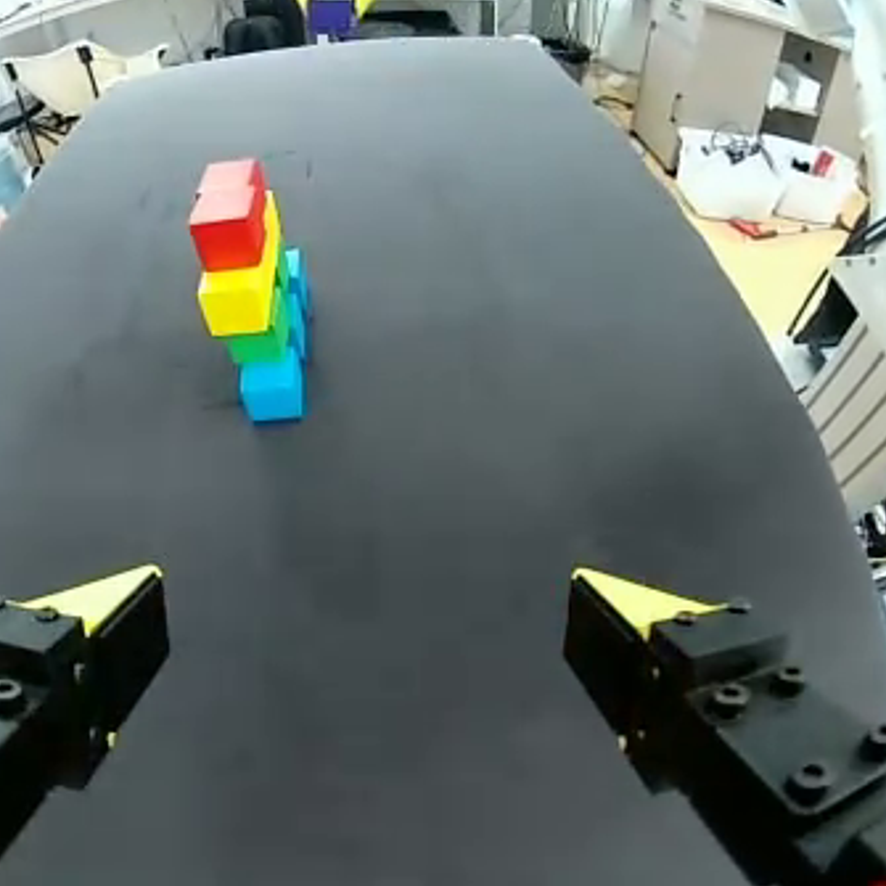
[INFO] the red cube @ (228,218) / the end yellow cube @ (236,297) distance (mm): 39
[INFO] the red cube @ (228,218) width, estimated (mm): 35
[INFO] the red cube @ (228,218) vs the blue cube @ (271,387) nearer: red cube
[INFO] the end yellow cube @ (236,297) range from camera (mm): 266
